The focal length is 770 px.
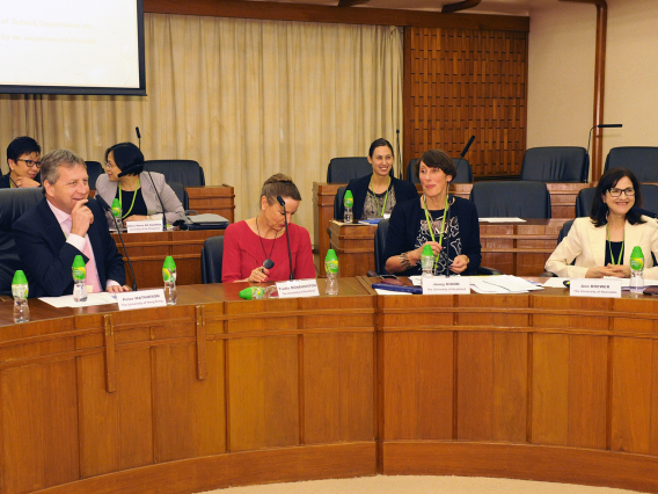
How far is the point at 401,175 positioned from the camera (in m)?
9.16

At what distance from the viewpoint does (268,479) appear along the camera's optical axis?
2.87 metres

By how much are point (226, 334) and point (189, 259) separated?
5.69ft

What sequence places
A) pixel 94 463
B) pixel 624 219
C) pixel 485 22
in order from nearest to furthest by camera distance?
pixel 94 463 < pixel 624 219 < pixel 485 22

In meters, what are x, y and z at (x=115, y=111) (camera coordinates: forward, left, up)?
(7.87, 2.18, 1.38)

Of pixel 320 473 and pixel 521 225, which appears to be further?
pixel 521 225

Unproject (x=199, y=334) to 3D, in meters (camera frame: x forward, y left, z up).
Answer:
(2.73, 0.46, -0.31)

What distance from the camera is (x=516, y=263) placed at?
4.72m

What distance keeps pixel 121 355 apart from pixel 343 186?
4.02m

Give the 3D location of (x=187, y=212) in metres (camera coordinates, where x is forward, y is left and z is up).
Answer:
(5.33, 0.98, 0.24)

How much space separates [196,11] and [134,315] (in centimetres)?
589

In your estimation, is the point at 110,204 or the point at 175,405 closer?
the point at 175,405

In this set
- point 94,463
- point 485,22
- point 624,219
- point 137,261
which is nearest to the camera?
point 94,463

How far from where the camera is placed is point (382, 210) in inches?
212

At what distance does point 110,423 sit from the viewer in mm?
2624

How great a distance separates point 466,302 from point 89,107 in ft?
19.3

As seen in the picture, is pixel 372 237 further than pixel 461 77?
No

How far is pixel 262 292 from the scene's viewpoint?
287 centimetres

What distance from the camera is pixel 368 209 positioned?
17.9ft

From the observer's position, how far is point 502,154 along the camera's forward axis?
936 centimetres

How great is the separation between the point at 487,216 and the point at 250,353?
2774 mm

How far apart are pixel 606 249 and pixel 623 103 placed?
5.04 meters

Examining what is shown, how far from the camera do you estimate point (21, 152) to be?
5.10 meters
